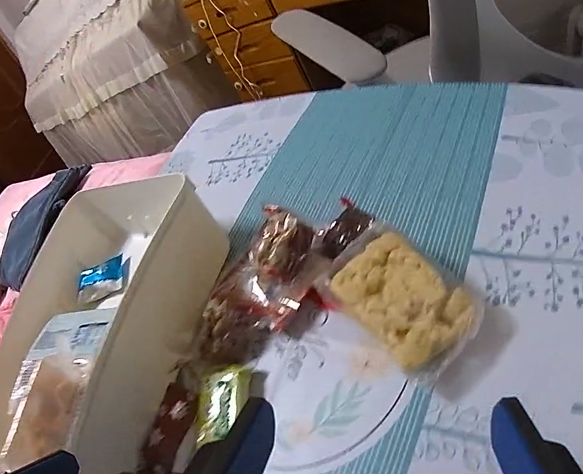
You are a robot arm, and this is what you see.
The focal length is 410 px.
What's the camera depth reading for the small blue packet? Use cm. Answer in a sentence. Don't guess: give "none" if it isn't shown. I'd say 41.8cm.
Give a pixel on a dark red snowflake packet, and its distance along the optical axis in cm. Don't guess: give "none" if it isn't shown. (169, 430), 27.1cm
How far does the camera sit from the white bin @ (164, 266)? Use cm. Answer in a sentence. Don't guess: give "none" if it isn't shown. It's 29.7cm away.
So how much further back is the teal runner @ (401, 154) than the surface at (413, 255), then? Use cm. Answer in a sentence. Don't guess: give "none" if it isn't shown. My estimate is 11.1cm.
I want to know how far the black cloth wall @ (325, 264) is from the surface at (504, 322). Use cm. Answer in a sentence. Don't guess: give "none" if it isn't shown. none
